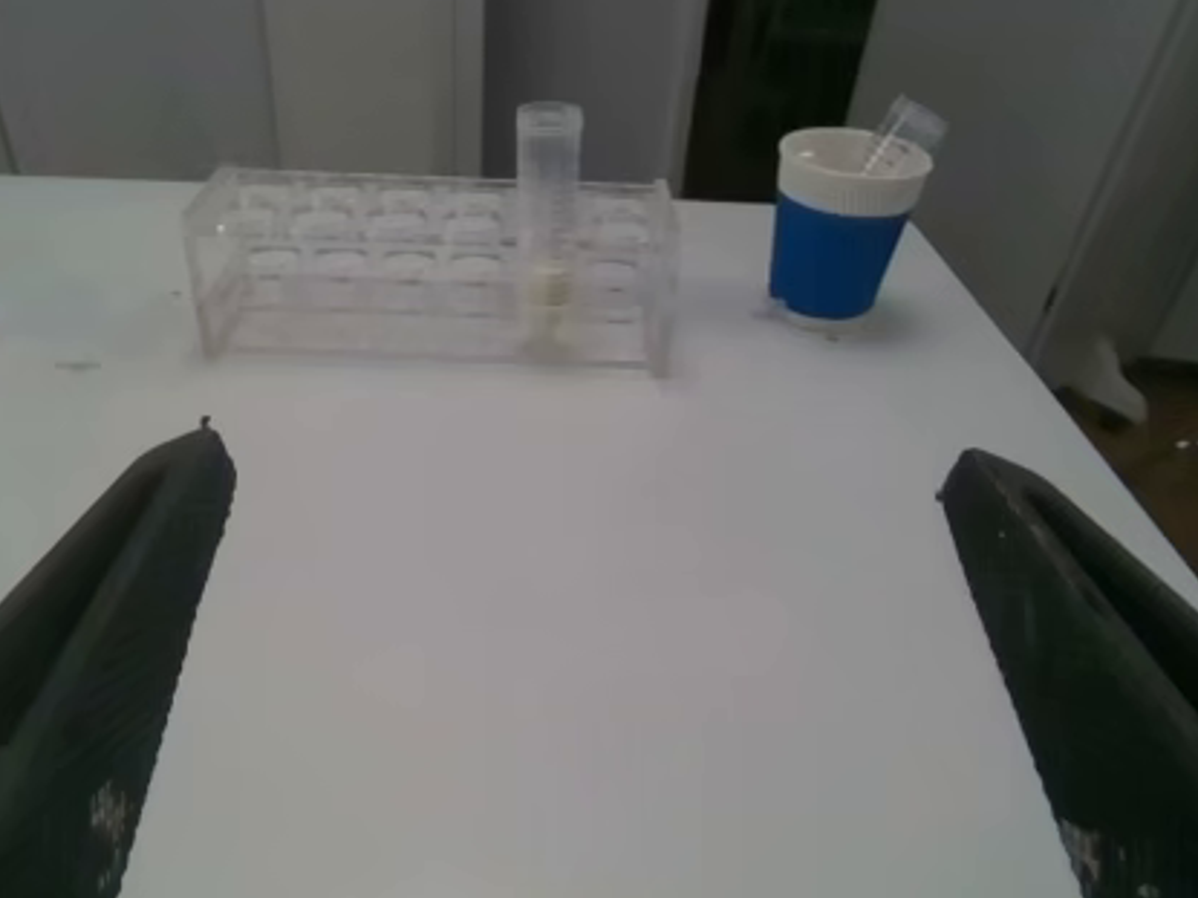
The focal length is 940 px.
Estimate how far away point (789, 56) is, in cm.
256.5
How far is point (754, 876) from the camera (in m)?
0.27
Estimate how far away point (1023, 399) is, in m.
0.47
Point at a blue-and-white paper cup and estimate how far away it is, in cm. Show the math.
Pixel: (841, 215)
Edges: (843, 318), (857, 131)
Size in the image = sqrt((857 - 843)^2 + (318 - 131)^2) = 188 px
Actual size ≈ 10.1 cm
Distance = focal length * actual size / size in the image = 940 * 10.1 / 188 = 50.5 cm
